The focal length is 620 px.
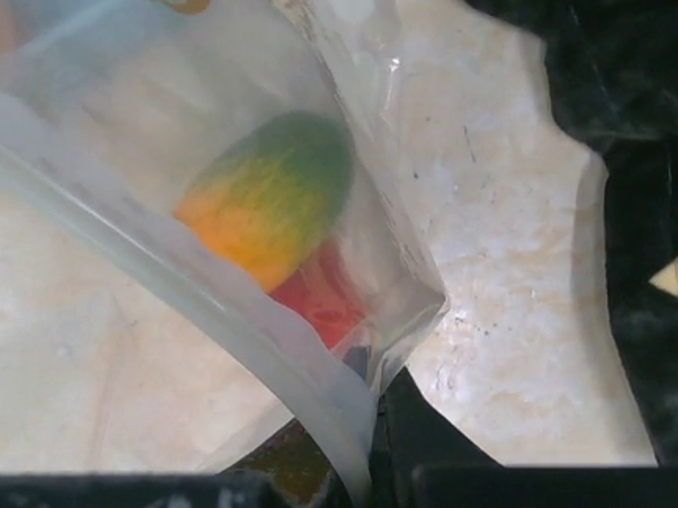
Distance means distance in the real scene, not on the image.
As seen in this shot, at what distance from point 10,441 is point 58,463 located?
0.030m

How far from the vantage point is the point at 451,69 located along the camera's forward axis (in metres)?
0.377

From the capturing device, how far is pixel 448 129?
0.379m

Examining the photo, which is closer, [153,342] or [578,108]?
[578,108]

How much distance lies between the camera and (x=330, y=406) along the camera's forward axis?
103 millimetres

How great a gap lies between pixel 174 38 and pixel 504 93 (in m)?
0.197

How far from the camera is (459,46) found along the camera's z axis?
0.377 m

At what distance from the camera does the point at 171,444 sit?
0.377m

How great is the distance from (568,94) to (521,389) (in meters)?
0.185

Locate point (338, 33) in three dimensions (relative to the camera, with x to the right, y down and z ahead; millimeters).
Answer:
(0, -130, 368)

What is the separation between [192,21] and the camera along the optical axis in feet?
1.160

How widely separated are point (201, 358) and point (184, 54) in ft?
0.578

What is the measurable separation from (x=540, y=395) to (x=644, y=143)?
17.0 cm

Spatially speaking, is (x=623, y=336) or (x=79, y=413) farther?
(x=79, y=413)

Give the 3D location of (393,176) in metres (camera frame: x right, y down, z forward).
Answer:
(0.033, -0.047, 0.374)

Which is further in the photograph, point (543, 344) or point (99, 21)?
point (543, 344)

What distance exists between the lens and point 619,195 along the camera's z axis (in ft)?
1.168

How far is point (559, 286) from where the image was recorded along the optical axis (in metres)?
0.387

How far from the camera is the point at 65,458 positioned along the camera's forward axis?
0.374 m

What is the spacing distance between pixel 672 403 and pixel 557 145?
0.563ft

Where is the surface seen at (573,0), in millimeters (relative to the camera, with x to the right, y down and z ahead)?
(127, -137, 326)
